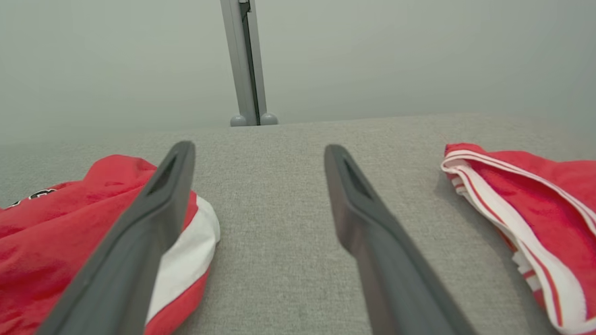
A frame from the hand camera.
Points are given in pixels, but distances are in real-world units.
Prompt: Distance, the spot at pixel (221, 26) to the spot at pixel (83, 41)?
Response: around 12.1 in

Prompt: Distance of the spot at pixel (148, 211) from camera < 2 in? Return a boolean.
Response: false

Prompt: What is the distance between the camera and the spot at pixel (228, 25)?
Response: around 24.4 in

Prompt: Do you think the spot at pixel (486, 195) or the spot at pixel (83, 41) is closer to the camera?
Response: the spot at pixel (486, 195)

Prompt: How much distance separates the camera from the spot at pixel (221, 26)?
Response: around 24.4 in

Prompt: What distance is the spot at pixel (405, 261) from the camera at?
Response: around 2.9 in

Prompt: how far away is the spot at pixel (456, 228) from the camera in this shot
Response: around 10.7 in

